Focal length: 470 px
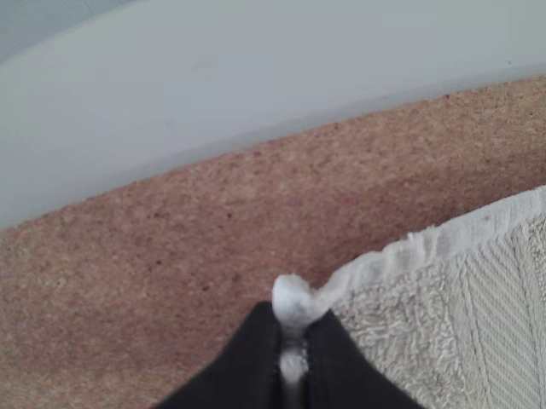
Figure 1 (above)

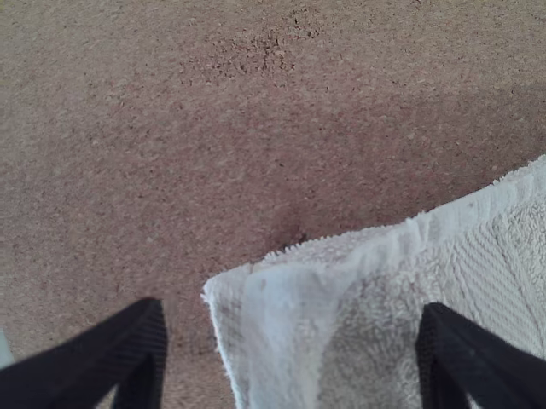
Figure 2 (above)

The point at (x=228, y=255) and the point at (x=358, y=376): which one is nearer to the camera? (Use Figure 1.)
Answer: the point at (x=358, y=376)
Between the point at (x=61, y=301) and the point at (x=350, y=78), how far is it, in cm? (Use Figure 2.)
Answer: 12.7 centimeters
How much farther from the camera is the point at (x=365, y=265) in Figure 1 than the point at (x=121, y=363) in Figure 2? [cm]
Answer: 3.8 centimeters
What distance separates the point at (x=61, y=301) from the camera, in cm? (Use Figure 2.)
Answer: 14.4 centimeters
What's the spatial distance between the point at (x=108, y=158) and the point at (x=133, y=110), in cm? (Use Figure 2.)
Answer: 1.8 centimeters
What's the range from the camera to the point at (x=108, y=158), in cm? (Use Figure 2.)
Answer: 14.7 centimeters
